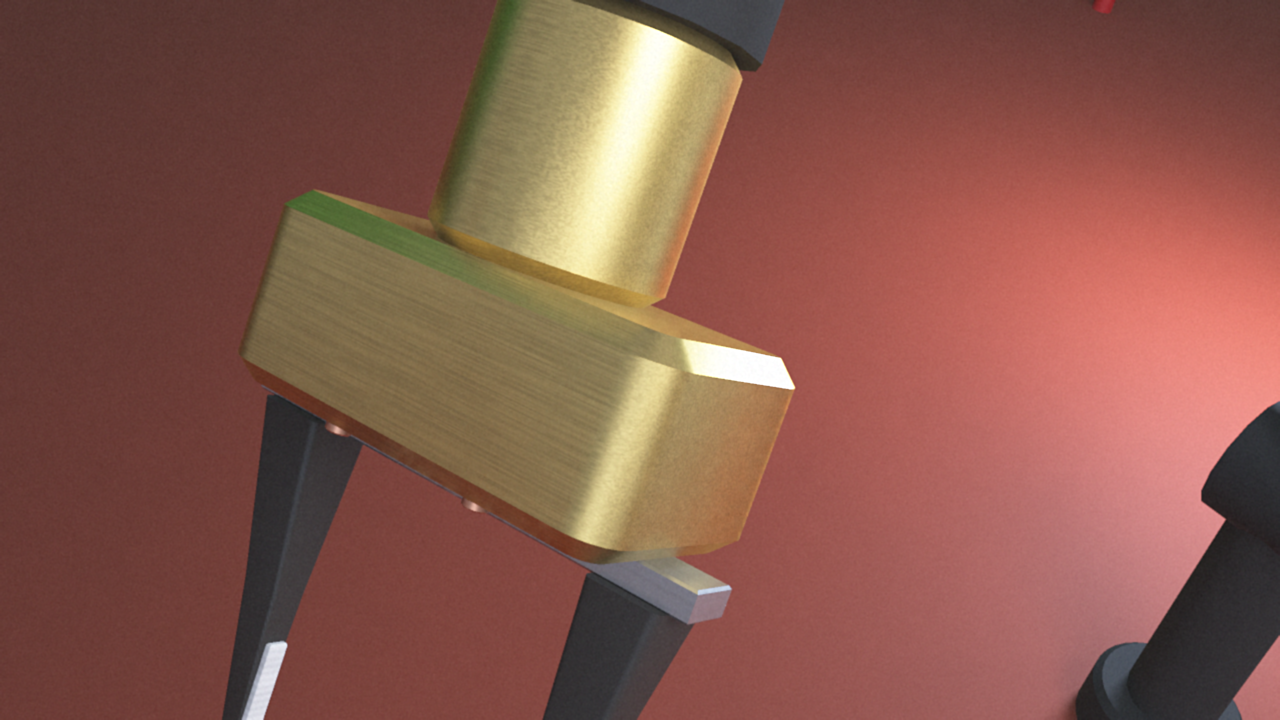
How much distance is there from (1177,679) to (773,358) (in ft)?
1.788

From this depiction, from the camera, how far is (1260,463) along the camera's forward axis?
58.0 centimetres

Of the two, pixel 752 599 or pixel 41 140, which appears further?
pixel 41 140

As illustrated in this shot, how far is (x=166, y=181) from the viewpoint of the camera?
1.013 metres

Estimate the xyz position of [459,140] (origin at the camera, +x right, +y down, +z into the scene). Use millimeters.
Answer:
(-31, -37, 207)

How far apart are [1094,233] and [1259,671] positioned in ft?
1.775

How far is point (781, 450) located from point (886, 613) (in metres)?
0.152

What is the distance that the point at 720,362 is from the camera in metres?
0.192

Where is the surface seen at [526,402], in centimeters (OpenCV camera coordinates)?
(-1.8, 0.7, 18.8)

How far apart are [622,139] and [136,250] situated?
830 millimetres

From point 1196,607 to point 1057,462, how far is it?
0.897 feet

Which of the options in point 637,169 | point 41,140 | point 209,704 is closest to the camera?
point 637,169

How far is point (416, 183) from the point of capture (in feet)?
3.519

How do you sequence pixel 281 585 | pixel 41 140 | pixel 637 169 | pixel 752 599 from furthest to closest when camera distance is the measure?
pixel 41 140 → pixel 752 599 → pixel 281 585 → pixel 637 169

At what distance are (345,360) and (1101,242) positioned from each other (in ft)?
3.621

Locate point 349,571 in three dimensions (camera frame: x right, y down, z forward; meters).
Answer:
(-0.171, 0.124, 0.715)

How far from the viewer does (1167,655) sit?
2.155 feet

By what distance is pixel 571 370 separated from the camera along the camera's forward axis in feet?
0.603

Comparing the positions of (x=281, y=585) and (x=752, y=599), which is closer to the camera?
(x=281, y=585)

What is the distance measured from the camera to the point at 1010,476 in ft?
2.889

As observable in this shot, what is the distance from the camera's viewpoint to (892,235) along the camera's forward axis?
113.2 cm

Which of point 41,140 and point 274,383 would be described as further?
point 41,140

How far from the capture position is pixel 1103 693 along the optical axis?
68.7cm
